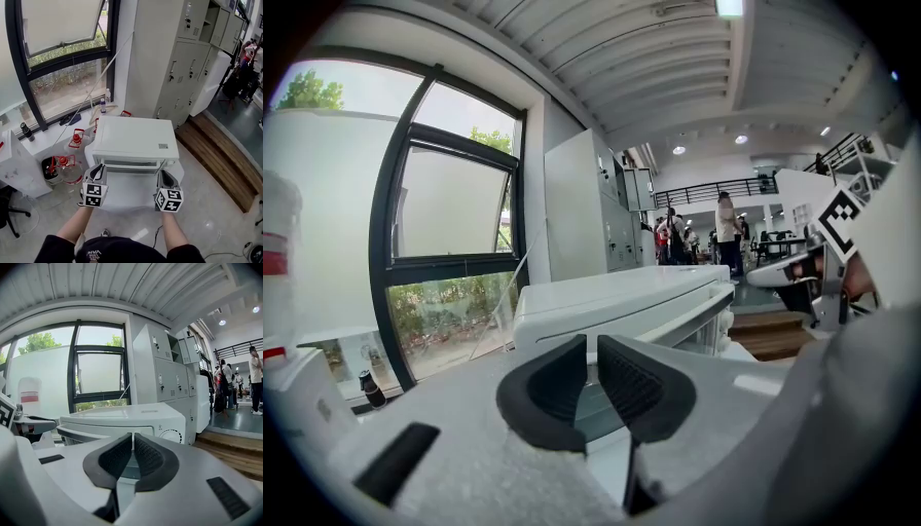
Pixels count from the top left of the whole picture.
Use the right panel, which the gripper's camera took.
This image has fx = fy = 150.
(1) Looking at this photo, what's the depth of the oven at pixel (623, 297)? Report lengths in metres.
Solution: The depth is 0.18 m.
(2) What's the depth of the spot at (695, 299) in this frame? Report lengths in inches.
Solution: The camera is 9 in from the spot at (695, 299).
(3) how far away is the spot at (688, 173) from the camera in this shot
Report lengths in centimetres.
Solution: Close to 545 cm.
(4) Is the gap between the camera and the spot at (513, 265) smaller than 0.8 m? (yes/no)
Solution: No
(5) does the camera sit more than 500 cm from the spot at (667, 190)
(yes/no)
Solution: Yes
